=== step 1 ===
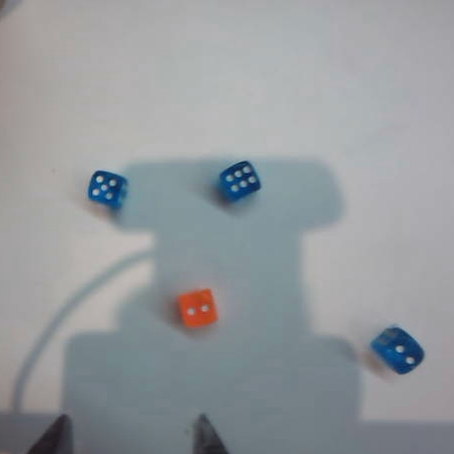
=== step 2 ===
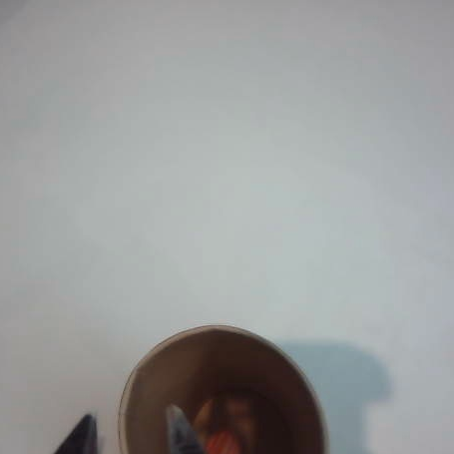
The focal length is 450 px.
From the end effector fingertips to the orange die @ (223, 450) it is 162 mm.
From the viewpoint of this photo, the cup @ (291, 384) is 176 mm away.
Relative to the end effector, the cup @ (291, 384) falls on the right.
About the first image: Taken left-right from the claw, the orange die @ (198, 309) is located 15 mm right.
